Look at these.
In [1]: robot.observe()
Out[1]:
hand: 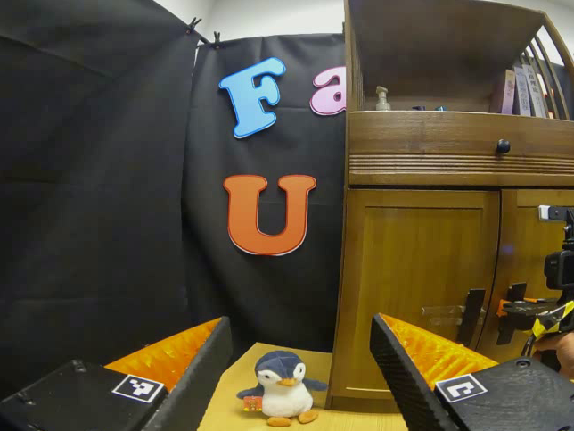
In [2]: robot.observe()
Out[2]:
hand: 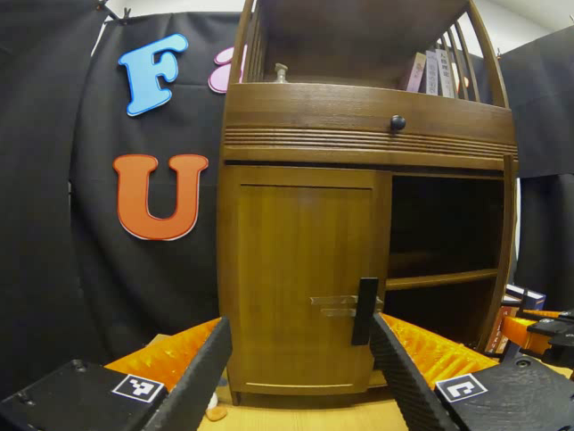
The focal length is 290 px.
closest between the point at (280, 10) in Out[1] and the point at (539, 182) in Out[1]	the point at (539, 182) in Out[1]
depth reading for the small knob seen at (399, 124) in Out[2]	42.0 centimetres
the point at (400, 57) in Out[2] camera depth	81.3 centimetres
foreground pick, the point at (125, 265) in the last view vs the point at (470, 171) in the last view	the point at (470, 171) in the last view
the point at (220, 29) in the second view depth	88.2 centimetres
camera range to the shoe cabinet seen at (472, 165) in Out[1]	41.2 centimetres
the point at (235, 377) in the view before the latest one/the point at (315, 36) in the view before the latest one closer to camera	the point at (235, 377) in the view before the latest one
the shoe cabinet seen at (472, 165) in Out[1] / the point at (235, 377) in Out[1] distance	81.5 centimetres
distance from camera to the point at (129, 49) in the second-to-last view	69.7 centimetres
